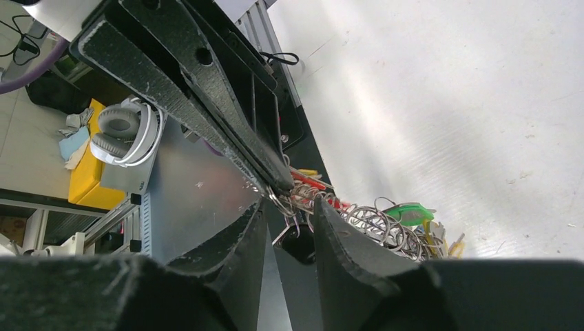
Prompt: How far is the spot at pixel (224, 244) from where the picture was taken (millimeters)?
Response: Roughly 87 mm.

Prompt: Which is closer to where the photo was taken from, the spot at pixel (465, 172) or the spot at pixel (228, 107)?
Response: The spot at pixel (228, 107).

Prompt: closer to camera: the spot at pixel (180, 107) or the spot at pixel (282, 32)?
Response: The spot at pixel (180, 107).

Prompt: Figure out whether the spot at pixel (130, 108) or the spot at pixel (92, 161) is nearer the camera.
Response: The spot at pixel (130, 108).

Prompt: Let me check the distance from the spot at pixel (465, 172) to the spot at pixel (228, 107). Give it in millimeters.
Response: Roughly 294 mm.

